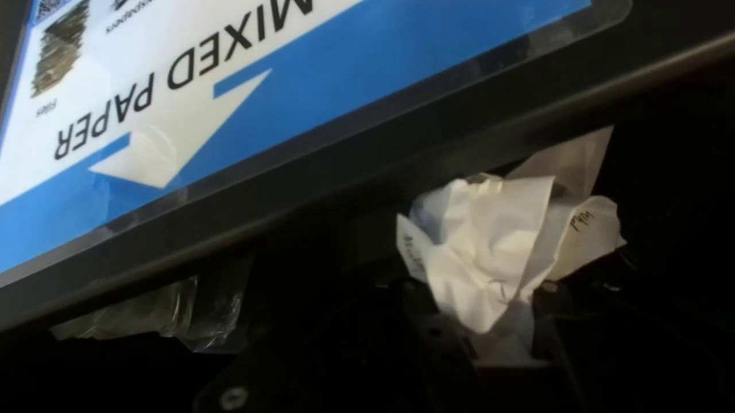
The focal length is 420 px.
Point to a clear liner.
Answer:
(173,304)

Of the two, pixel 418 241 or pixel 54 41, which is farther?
pixel 54 41

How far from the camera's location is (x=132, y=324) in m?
0.291

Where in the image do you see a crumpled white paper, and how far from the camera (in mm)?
[494, 229], 124 mm

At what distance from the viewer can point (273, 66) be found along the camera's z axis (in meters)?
0.143

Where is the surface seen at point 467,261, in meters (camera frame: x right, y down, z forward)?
(0.029, 0.015, 0.124)

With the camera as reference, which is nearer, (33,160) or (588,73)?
(588,73)

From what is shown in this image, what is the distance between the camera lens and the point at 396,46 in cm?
12.2

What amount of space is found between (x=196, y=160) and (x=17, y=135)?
5.82 inches

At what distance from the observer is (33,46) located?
25.4 cm

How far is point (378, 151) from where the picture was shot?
0.376 feet

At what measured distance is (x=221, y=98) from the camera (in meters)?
0.151

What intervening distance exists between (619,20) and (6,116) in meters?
0.298

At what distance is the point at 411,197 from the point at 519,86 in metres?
0.041

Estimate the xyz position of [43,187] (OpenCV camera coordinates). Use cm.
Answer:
(-14.8, -1.0, 19.2)

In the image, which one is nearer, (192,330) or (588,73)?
(588,73)

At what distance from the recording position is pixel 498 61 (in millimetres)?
106

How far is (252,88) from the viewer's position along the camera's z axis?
0.145 metres

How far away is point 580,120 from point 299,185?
2.99 inches
